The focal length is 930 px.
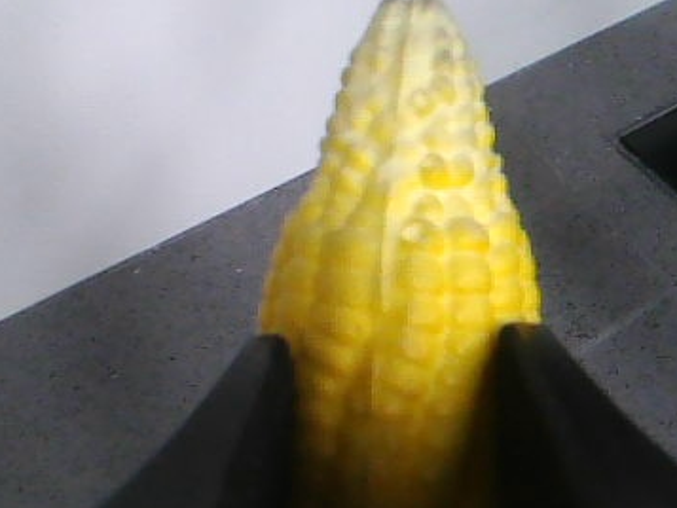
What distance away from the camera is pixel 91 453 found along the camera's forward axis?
1.859 ft

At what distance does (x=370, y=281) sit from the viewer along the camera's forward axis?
107 millimetres

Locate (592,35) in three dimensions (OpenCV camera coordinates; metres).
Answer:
(0.214, -0.184, 0.762)

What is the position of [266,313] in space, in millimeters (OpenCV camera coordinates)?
(-9, 7, 119)

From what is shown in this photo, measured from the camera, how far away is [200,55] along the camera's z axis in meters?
0.554

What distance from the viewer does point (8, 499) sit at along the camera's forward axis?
21.79 inches

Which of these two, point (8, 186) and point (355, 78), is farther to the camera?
point (8, 186)

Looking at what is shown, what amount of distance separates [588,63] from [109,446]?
0.464m

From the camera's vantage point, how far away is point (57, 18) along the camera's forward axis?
1.589 feet

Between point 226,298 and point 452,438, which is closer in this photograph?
point 452,438

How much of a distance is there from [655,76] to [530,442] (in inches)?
27.62

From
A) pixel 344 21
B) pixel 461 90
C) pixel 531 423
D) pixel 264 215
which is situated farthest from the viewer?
pixel 264 215

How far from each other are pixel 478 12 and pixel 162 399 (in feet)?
1.135

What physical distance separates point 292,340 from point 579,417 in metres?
0.037

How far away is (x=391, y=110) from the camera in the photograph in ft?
0.367

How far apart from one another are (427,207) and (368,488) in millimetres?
36

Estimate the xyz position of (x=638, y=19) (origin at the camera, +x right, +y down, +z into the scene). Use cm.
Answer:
(25.6, -19.9, 77.0)

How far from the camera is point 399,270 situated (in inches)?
4.17

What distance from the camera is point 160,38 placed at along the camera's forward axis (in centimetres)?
52.9

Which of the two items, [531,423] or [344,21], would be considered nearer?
[531,423]

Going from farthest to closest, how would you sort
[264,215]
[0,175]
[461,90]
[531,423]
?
[264,215] > [0,175] > [461,90] > [531,423]

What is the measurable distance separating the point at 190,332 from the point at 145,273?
0.193 ft

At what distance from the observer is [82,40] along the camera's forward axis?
50.2 centimetres
